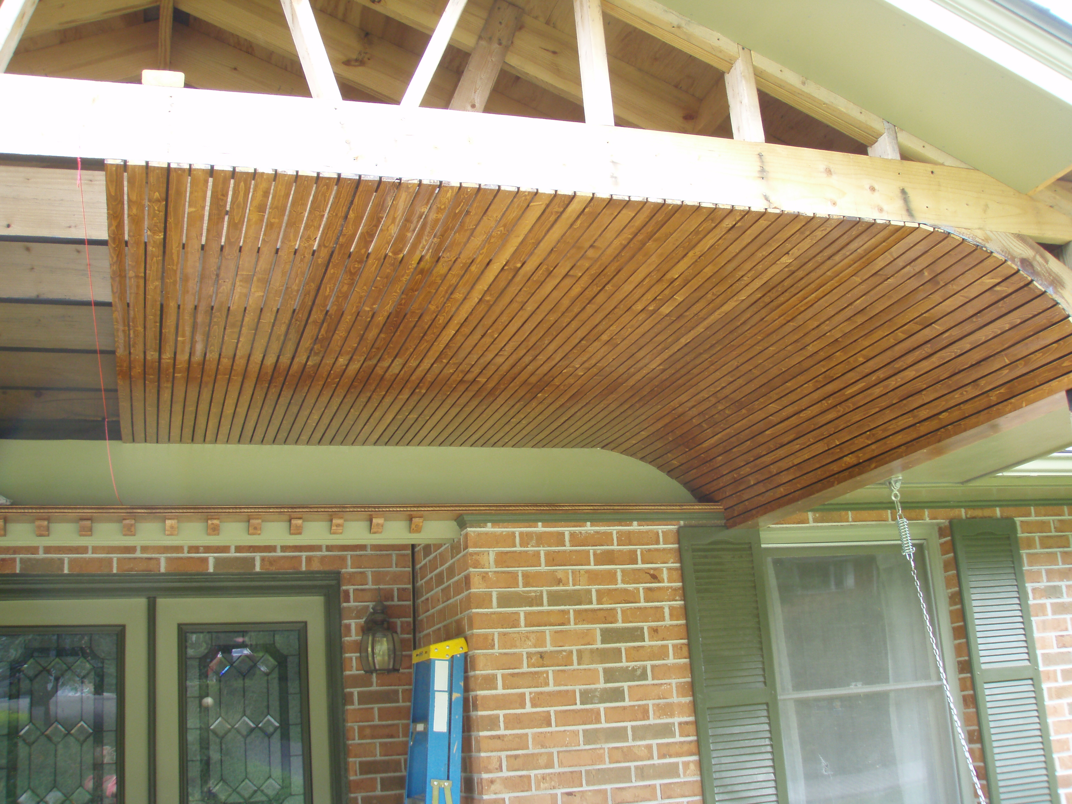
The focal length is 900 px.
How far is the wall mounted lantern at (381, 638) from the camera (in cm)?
435.2
